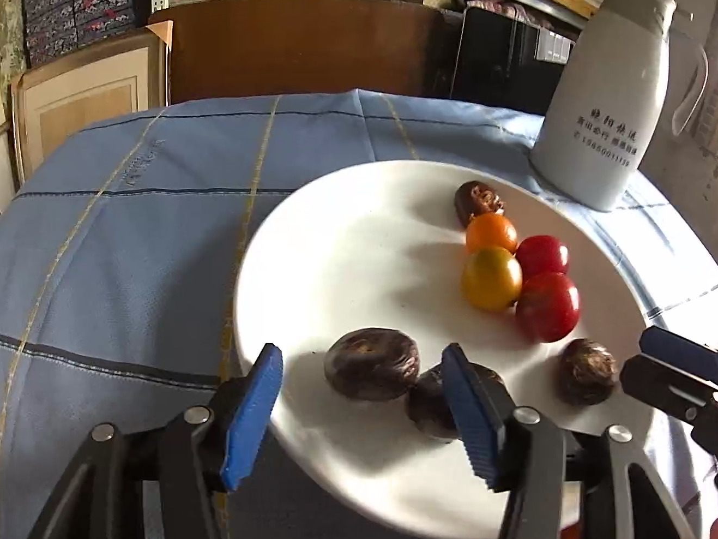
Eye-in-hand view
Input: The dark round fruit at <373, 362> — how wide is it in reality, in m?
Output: 0.041 m.
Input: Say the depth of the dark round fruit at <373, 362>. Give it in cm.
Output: 13.5 cm.
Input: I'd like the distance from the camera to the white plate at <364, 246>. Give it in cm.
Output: 21.9 cm.
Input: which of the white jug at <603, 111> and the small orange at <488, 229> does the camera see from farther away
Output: The white jug.
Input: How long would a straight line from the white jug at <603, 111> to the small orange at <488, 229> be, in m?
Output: 0.236 m.
